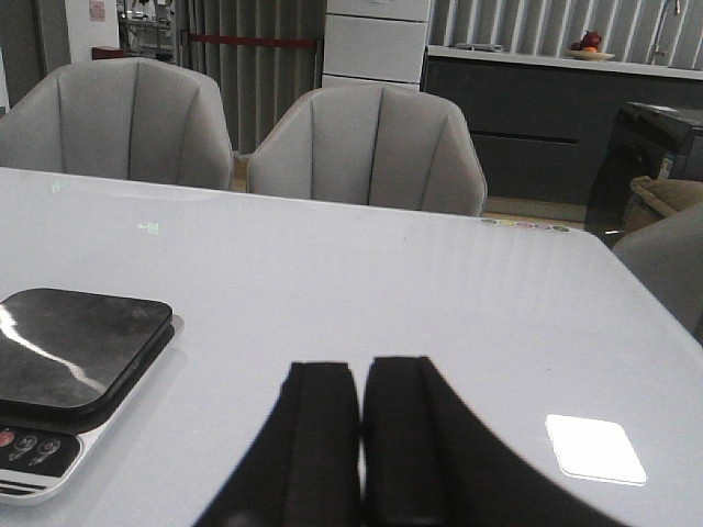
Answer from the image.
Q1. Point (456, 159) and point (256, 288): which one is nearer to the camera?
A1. Point (256, 288), I think.

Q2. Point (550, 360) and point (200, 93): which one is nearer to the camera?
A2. Point (550, 360), I think.

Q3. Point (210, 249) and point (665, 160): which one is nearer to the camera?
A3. Point (210, 249), I think.

